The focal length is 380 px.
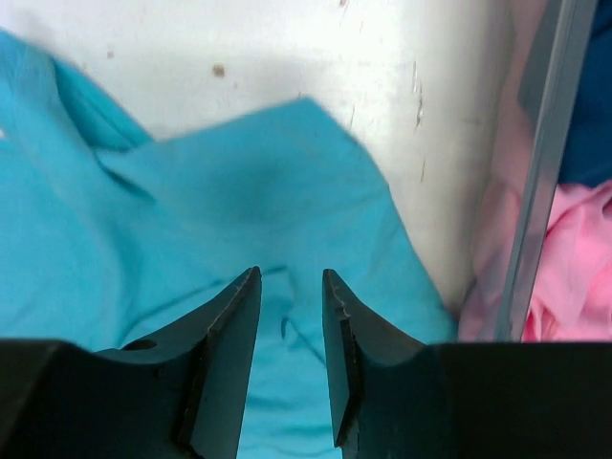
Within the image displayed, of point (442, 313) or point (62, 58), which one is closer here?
point (62, 58)

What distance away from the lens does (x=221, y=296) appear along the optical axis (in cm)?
11.2

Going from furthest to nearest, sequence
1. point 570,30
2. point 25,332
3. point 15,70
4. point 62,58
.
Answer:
point 25,332
point 62,58
point 15,70
point 570,30

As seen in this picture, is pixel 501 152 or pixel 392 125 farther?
pixel 392 125

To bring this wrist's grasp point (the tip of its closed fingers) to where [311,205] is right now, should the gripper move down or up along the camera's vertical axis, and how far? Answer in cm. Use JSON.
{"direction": "up", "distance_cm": 3.3}

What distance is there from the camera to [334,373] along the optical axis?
10.2 centimetres

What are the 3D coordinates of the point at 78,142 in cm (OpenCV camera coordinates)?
(-11.1, -4.6, 18.1)

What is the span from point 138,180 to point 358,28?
13.8 centimetres

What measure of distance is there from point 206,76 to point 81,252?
0.420 ft

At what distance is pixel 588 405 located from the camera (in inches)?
1.25

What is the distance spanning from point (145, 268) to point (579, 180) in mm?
232

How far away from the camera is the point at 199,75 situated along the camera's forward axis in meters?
0.20

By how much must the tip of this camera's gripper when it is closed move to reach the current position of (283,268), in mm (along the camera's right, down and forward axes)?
(-8, 4, 81)

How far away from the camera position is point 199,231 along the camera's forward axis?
218 mm

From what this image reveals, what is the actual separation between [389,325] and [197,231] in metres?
0.15

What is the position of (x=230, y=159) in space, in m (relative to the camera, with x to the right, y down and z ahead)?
(-0.040, -0.040, 0.197)

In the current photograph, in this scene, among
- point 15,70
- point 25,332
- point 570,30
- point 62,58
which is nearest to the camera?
point 570,30

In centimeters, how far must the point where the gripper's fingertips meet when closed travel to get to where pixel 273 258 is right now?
7.9

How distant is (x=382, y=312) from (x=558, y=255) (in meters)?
0.10

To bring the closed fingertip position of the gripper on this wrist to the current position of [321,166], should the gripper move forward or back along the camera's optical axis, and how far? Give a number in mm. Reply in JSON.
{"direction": "forward", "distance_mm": 54}

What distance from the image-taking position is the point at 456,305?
0.25 m

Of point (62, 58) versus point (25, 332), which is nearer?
point (62, 58)

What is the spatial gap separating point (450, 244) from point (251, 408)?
17.7 cm

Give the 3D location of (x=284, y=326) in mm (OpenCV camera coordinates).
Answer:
(-14, 59, 244)

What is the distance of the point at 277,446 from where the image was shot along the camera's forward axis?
0.28 meters

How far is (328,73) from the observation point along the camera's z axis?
0.20 meters

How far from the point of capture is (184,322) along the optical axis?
0.300 ft
